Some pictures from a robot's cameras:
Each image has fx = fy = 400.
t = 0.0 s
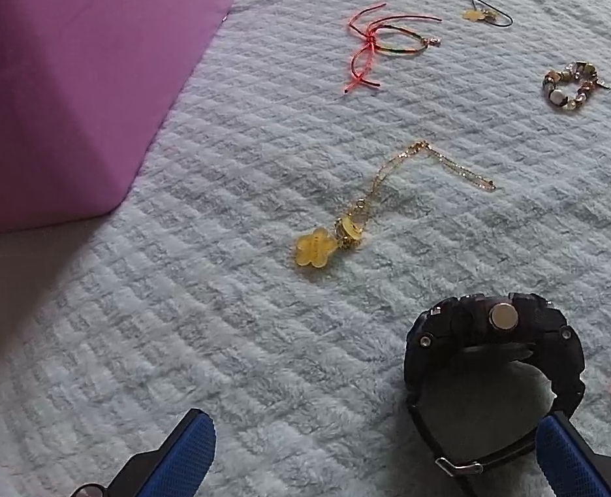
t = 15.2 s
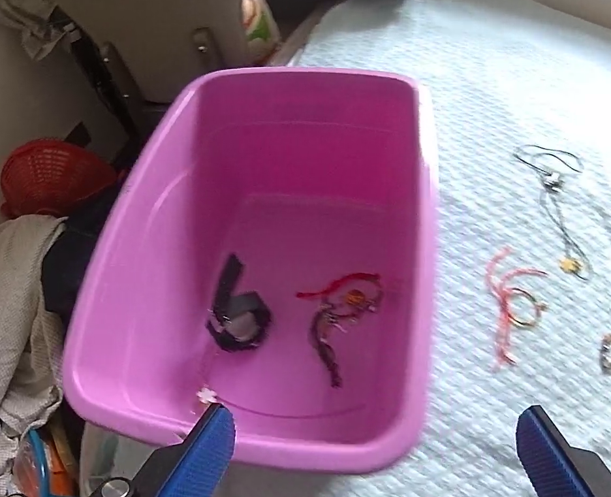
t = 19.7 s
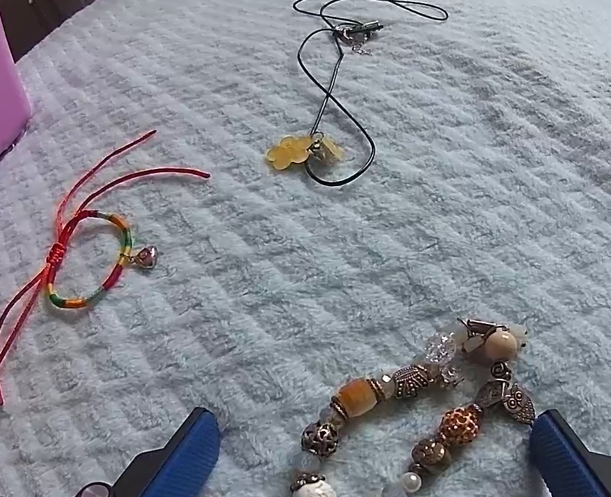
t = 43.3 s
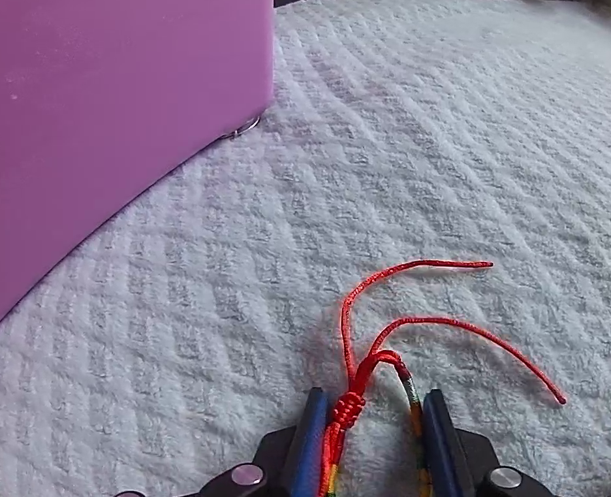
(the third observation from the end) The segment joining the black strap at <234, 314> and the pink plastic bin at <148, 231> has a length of 4.5 inches.
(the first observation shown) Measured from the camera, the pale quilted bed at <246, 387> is 6.2 inches away.
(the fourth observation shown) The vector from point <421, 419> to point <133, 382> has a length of 3.8 inches.
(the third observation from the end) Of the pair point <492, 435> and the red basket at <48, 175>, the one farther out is the red basket at <48, 175>.
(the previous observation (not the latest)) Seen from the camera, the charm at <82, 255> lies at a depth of 6.2 inches.
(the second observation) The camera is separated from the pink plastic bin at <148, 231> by 13.6 inches.
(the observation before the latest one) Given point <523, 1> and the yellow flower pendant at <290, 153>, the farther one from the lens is point <523, 1>.
